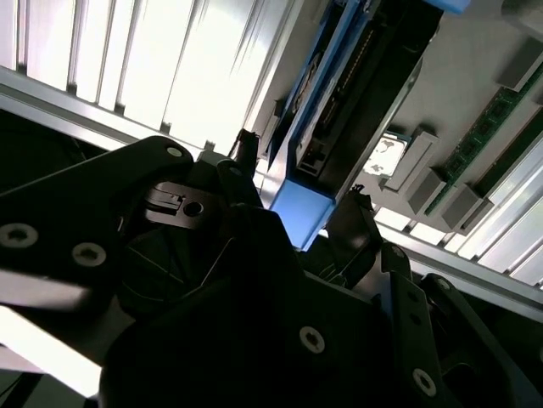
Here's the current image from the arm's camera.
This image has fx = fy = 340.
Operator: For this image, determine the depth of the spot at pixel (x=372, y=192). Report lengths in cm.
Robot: Roughly 29.0 centimetres.
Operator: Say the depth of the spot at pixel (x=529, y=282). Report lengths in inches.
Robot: Roughly 13.3 inches.
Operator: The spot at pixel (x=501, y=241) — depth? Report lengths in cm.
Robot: Roughly 31.6 centimetres.
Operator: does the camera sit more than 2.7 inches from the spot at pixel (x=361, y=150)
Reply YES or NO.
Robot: YES.
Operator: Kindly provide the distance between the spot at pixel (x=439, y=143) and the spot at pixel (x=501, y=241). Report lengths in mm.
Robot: Roughly 130 millimetres.
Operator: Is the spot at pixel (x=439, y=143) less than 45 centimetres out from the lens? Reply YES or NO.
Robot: YES.
